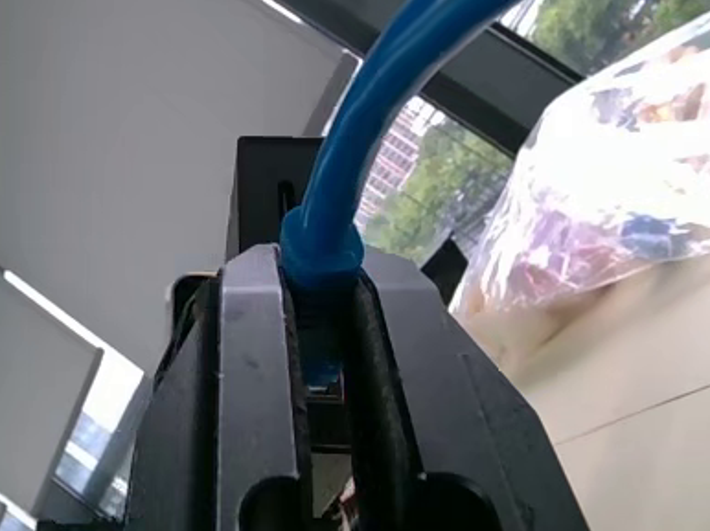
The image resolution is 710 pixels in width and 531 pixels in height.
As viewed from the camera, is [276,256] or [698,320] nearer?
[276,256]

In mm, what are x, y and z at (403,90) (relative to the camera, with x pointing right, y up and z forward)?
(4, 16, 66)

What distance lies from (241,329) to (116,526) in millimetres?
161

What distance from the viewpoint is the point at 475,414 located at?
0.220ft

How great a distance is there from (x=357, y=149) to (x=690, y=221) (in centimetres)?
41.8

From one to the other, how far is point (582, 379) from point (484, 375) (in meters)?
0.448

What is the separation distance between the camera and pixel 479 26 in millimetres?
61

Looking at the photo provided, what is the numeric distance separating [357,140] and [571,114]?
0.560m

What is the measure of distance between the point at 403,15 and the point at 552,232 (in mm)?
493

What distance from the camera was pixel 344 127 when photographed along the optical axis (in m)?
0.070

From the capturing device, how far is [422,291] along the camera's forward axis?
0.266ft

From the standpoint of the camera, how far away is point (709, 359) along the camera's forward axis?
399 mm

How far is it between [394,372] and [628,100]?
51.8 centimetres

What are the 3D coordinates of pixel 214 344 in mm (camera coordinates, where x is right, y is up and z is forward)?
(-14, -8, 72)

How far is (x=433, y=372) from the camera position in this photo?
70 mm

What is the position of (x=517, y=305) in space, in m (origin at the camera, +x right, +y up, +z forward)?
(0.116, -0.029, 0.550)

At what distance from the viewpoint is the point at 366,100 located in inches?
2.63

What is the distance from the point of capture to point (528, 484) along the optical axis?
6.4 cm

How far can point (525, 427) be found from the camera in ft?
0.220
